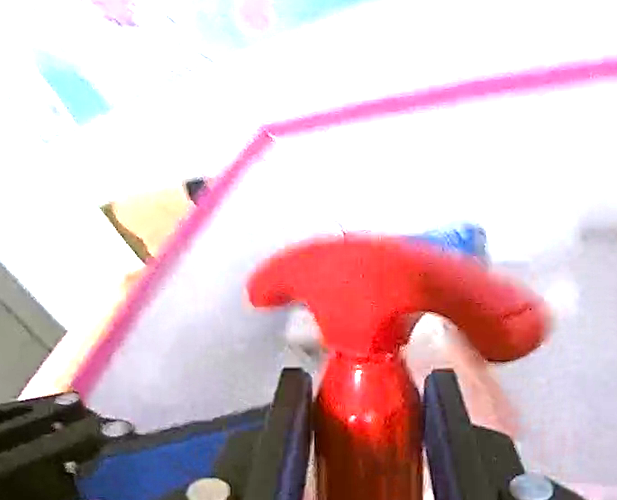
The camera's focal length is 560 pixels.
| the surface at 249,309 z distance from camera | 0.330 m |
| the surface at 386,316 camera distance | 0.108 m |
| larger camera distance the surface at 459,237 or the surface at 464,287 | the surface at 459,237 |
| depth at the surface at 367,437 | 0.107 m |
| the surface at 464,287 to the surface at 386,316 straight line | 0.018 m |
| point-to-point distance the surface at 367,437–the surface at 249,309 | 0.228 m |
